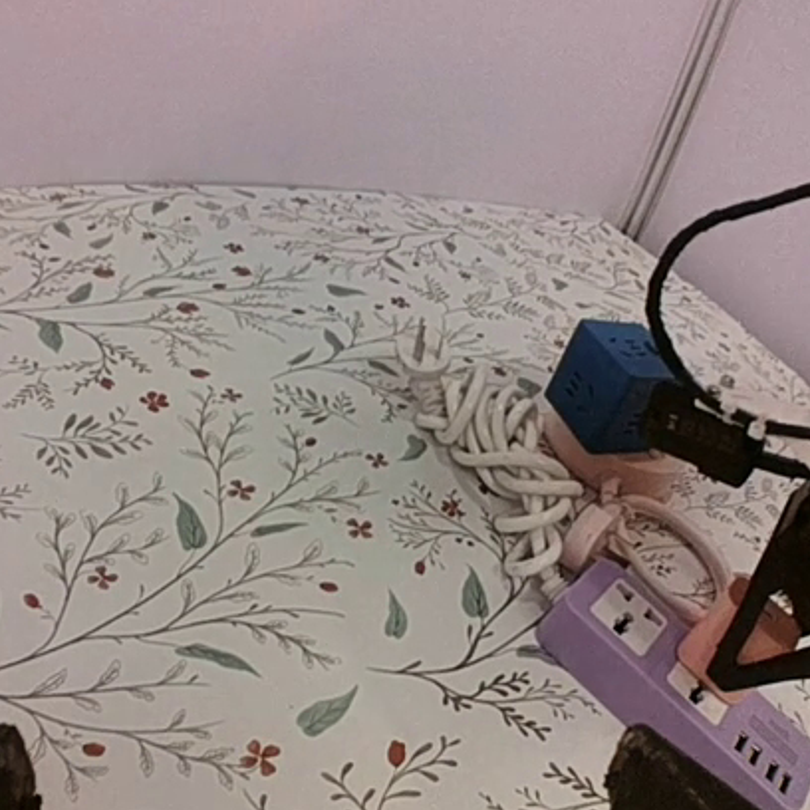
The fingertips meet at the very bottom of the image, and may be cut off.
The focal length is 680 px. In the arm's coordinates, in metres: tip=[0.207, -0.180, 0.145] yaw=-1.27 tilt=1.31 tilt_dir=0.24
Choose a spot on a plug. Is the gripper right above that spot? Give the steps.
Plug: at (705, 644)
Going straight down, the gripper lands: below the picture
Offset right in the picture ≈ 0.199 m
Offset up in the picture ≈ 0.101 m
Picture right, in the arm's axes = (cos(yaw), sin(yaw)) = (cos(-1.27), sin(-1.27)) = (0.296, -0.955)
Picture up, in the arm's axes = (-sin(yaw), cos(yaw)) = (0.955, 0.296)
Move = offset right * picture right + offset up * picture up = 0.199 * (0.296, -0.955) + 0.101 * (0.955, 0.296) = (0.155, -0.160) m
Goal = tip + move = (0.207, -0.180) + (0.155, -0.160) = (0.362, -0.340) m
Length of the move = sqrt(0.155^2 + (-0.160)^2) = 0.223 m
Lined up (within 0.02 m)? 0.223 >= 0.02, so no
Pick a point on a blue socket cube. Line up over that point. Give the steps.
Blue socket cube: at (614, 386)
Going straight down, the gripper lands: below the picture
Offset right in the picture ≈ 0.183 m
Offset up in the picture ≈ 0.251 m
Picture right, in the arm's axes = (cos(yaw), sin(yaw)) = (cos(-1.27), sin(-1.27)) = (0.296, -0.955)
Picture up, in the arm's axes = (-sin(yaw), cos(yaw)) = (0.955, 0.296)
Move = offset right * picture right + offset up * picture up = 0.183 * (0.296, -0.955) + 0.251 * (0.955, 0.296) = (0.294, -0.100) m
Goal = tip + move = (0.207, -0.180) + (0.294, -0.100) = (0.501, -0.280) m
Length of the move = sqrt(0.294^2 + (-0.100)^2) = 0.311 m
Lined up before the move (within 0.02 m)? 0.311 >= 0.02, so no
